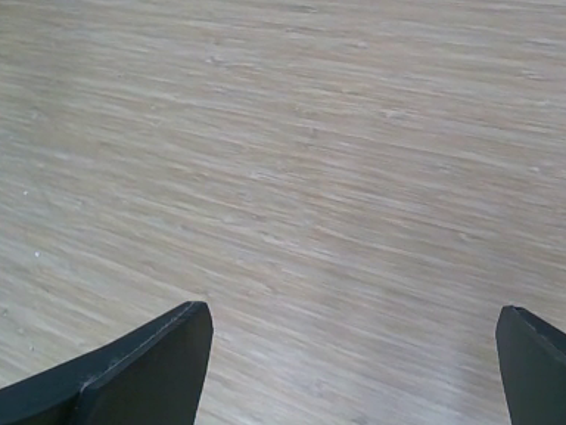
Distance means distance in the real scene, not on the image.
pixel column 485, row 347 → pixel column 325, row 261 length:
116 mm
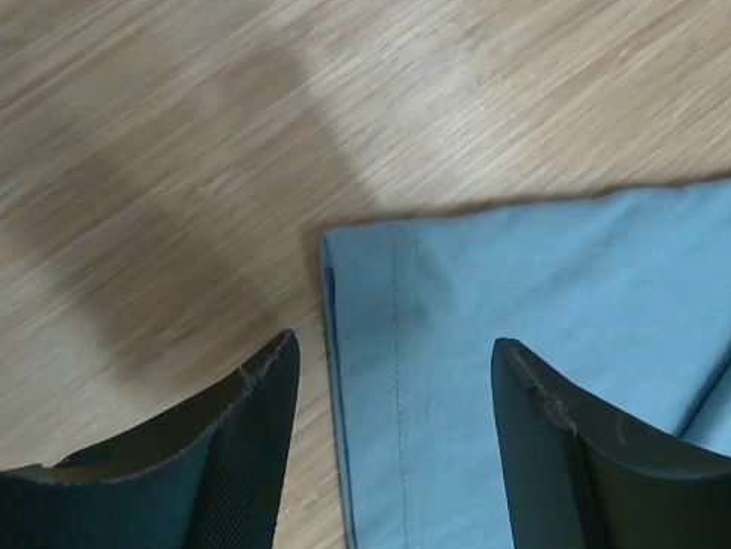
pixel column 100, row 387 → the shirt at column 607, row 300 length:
148 mm
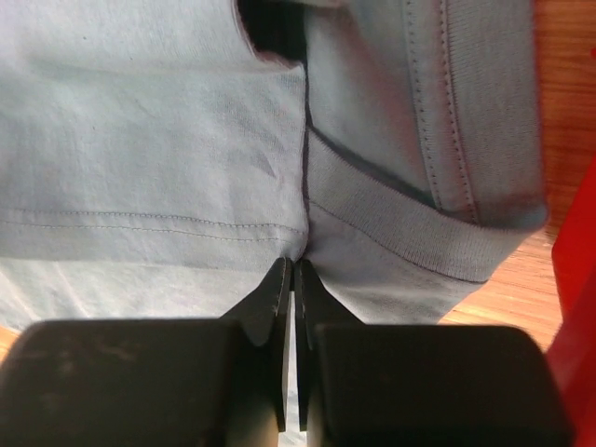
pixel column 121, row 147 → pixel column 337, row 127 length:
91 mm
